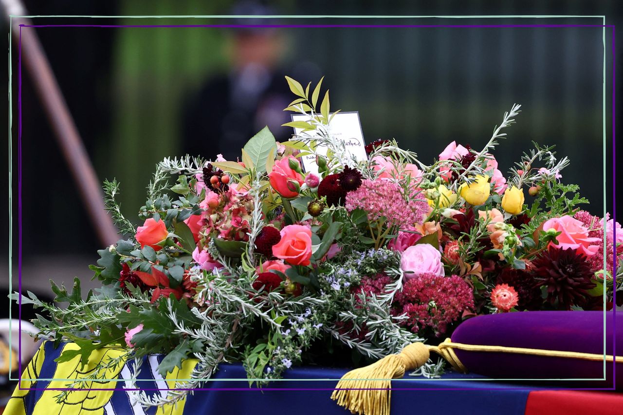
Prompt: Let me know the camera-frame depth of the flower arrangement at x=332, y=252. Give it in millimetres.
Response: roughly 1331 mm

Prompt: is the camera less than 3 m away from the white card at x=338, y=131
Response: yes

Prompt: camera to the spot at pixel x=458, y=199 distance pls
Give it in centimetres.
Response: roughly 146.5 cm

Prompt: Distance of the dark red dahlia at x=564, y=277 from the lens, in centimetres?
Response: roughly 134.1 cm

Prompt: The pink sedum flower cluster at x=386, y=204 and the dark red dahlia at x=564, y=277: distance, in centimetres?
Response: roughly 29.1 cm

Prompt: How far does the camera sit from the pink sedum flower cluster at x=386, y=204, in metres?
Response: roughly 1.286 m

